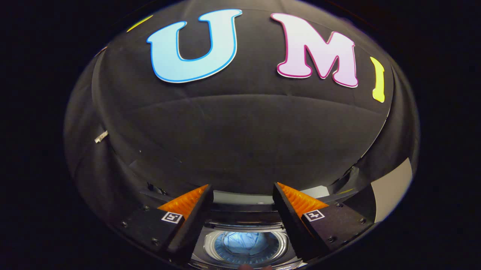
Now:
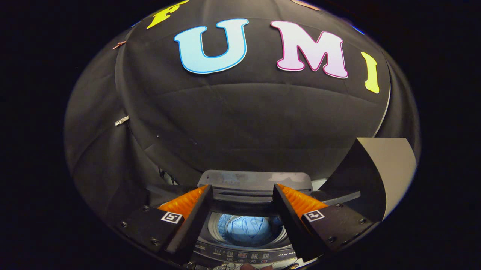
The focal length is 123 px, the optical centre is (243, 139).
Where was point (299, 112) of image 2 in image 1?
[299, 128]
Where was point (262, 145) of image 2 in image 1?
[255, 163]
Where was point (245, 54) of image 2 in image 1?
[235, 55]
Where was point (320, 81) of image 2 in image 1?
[328, 91]
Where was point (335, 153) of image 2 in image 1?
[332, 165]
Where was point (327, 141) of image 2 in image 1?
[326, 155]
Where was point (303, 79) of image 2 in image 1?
[308, 89]
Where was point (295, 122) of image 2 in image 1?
[294, 140]
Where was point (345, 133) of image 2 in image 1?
[346, 146]
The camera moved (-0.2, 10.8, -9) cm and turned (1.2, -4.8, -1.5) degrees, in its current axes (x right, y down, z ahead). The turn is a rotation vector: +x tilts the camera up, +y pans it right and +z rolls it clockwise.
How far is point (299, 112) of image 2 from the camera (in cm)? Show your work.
In image 1: (299, 128)
Lens distortion: too large to triangulate
Depth by eye ~ 50.4 cm
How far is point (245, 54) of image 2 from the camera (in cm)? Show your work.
In image 1: (235, 55)
Lens distortion: too large to triangulate
Depth by eye ~ 36.5 cm
